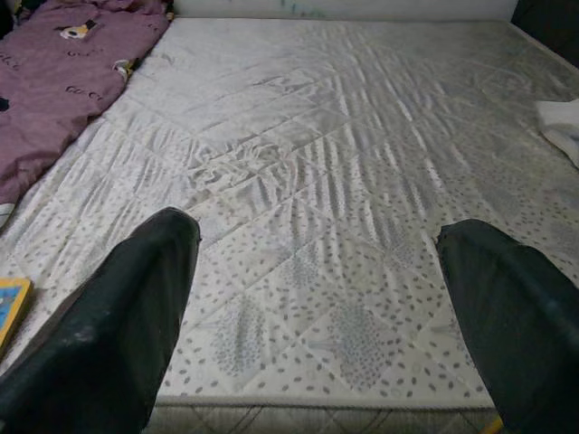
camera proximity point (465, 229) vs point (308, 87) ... Point (465, 229).
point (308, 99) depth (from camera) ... 916mm.
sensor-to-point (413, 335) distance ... 463mm.
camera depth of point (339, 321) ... 477mm.
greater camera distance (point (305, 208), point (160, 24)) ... Point (160, 24).
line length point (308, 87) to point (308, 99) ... 64mm.
